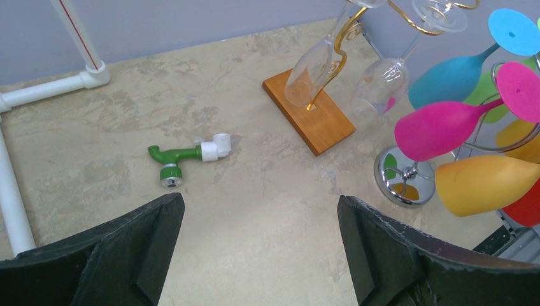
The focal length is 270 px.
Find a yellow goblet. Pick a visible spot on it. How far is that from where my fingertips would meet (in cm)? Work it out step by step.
Where the fingertips would meet: at (259, 200), depth: about 14.8 cm
Yellow goblet: at (484, 182), depth: about 35.6 cm
Ahead = object depth - fingertip depth = 35.6 - 14.8 = 20.8 cm
Right of the fingertips: about 28.6 cm
Down from the fingertips: about 1.1 cm
Straight-line distance = sqrt(ahead^2 + right^2 + down^2) = sqrt(20.8^2 + 28.6^2 + 1.1^2) = 35.4 cm
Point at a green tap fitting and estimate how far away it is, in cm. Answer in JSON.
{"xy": [207, 152], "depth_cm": 51.2}
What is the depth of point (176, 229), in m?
0.14
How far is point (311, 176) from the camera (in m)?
0.58
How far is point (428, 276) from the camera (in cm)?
6.5
